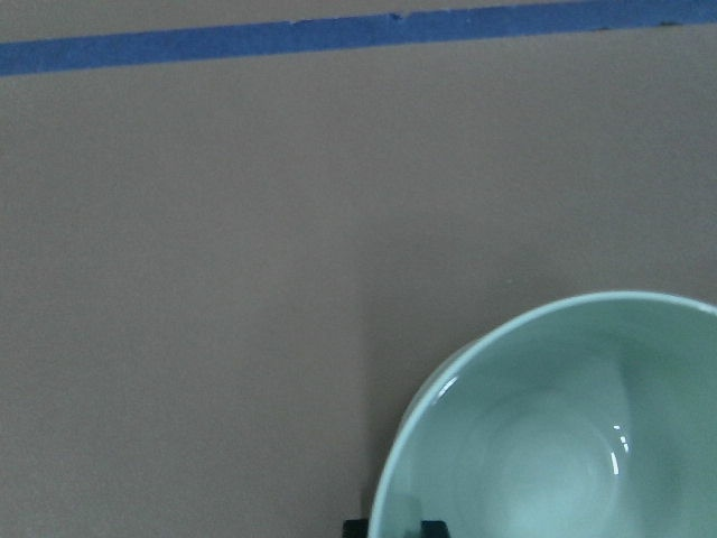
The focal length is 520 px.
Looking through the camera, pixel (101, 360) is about 5.9 inches away.
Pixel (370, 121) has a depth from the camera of 6.1 inches.
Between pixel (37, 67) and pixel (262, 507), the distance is 5.6 inches.
